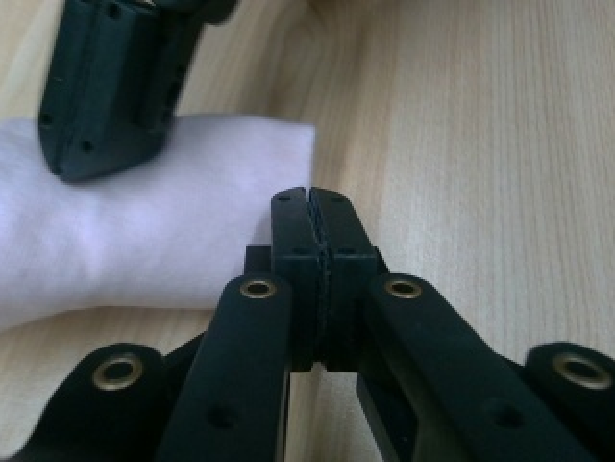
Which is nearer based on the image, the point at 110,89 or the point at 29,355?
the point at 110,89

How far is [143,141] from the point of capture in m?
0.09

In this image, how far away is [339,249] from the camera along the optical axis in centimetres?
7.0

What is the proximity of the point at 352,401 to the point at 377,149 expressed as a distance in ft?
0.24

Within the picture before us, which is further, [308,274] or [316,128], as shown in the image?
[316,128]

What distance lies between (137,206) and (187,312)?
32 mm

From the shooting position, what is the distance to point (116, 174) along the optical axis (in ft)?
0.29

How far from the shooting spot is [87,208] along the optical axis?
83 millimetres

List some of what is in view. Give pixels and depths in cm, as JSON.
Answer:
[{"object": "small white cloth", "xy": [64, 239], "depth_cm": 7.9}]

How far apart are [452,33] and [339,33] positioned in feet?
0.13

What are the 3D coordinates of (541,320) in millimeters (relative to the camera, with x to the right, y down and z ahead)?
(59, 23, 110)

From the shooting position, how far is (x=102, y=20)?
2.85 inches

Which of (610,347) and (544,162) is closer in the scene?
(610,347)

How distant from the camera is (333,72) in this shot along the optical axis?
140 millimetres

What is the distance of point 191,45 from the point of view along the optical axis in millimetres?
78

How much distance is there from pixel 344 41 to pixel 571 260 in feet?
0.32

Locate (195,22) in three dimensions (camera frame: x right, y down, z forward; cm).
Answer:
(-2.1, -3.9, 7.5)

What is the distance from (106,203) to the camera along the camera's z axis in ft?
0.28
